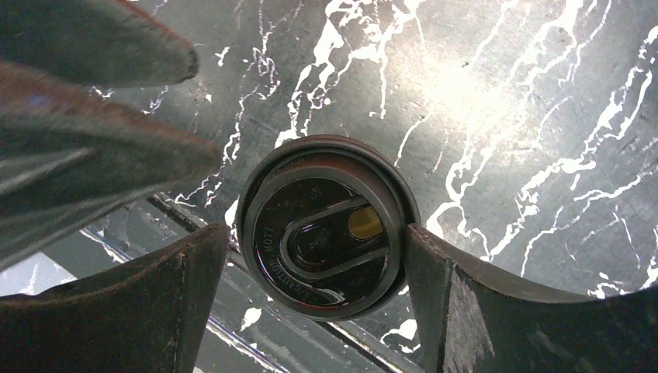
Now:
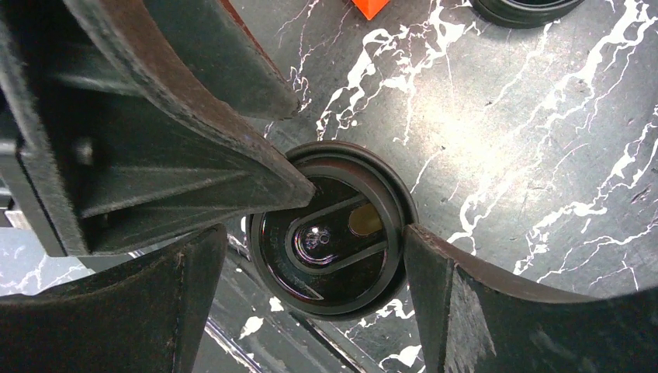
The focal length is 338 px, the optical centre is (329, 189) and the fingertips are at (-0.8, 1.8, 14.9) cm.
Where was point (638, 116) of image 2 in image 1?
[623, 61]
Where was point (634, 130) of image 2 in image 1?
[619, 76]
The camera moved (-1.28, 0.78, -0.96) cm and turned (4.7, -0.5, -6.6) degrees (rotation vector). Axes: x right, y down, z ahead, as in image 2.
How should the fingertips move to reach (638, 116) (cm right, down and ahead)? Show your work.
In image 1: (623, 61)
Lens distortion: small
Corrected for the turn = (623, 61) rotated by (-4.7, 0.5, 6.6) degrees = (632, 125)
Shift in y = 125 - 116 = 9 px, too small to triangulate
Estimated depth ≈ 22.9 cm
Right of the camera ≈ 21.2 cm
Down from the camera ≈ -5.1 cm
Offset = (right, down, depth) - fingertips = (21.2, -5.1, 22.9) - (-0.8, 1.8, 14.9) = (22.0, -6.9, 8.0) cm
If I closed now, would that point be between the fingertips? no
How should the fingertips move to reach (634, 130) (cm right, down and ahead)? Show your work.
In image 1: (619, 76)
Lens distortion: small
Corrected for the turn = (619, 76) rotated by (-4.7, 0.5, 6.6) degrees = (628, 139)
Shift in y = 139 - 130 = 9 px, too small to triangulate
Estimated depth ≈ 23.0 cm
Right of the camera ≈ 21.1 cm
Down from the camera ≈ -4.1 cm
Offset = (right, down, depth) - fingertips = (21.1, -4.1, 23.0) - (-0.8, 1.8, 14.9) = (21.9, -5.9, 8.1) cm
If I closed now, would that point be between the fingertips? no
